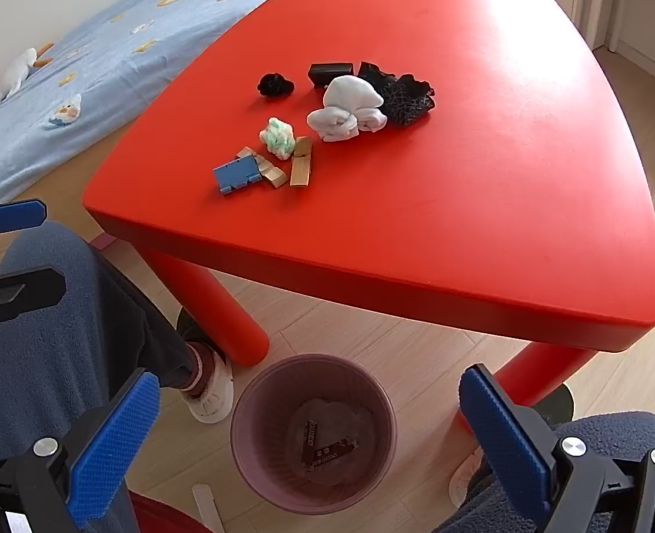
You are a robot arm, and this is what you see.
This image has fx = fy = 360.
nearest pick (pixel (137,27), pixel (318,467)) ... pixel (318,467)
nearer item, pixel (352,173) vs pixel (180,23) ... pixel (352,173)
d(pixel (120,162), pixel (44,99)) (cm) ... 81.5
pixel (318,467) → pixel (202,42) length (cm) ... 85.0
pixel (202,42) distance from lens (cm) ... 62.2
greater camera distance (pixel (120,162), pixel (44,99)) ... pixel (44,99)
